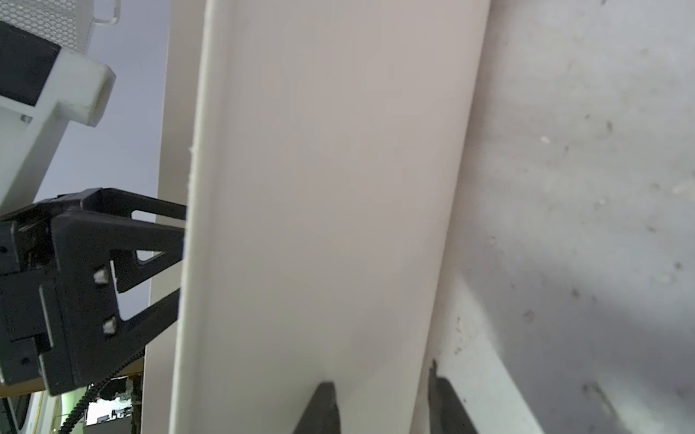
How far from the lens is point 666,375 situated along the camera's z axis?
0.228 feet

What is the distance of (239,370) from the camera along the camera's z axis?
83mm

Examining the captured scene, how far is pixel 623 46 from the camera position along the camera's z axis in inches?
2.88

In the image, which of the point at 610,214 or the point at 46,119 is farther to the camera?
the point at 46,119

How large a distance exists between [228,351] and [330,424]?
27 millimetres

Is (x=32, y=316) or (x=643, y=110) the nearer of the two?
(x=643, y=110)

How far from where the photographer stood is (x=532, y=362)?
0.315 ft

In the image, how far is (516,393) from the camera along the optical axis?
10.0 cm

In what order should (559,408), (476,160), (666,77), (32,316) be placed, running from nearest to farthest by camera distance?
1. (666,77)
2. (559,408)
3. (476,160)
4. (32,316)

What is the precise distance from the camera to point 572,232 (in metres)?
0.09

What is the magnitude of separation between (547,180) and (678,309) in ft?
0.12

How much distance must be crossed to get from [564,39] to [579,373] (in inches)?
2.99

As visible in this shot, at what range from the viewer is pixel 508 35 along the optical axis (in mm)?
99

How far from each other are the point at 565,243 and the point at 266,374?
0.08 meters

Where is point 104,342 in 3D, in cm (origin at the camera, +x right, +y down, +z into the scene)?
(-10.4, 5.0, 17.3)

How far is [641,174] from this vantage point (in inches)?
2.82

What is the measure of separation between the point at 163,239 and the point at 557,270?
0.17m

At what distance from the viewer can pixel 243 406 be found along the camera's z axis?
0.282 feet

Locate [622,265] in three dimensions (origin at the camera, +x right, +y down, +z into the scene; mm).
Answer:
(60, 10, 76)

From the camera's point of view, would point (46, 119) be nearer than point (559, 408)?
No

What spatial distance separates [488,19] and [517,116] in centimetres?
3.1

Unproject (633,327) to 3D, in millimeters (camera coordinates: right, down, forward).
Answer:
(61, 22, 75)

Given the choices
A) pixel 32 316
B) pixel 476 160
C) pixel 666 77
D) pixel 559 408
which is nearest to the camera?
pixel 666 77
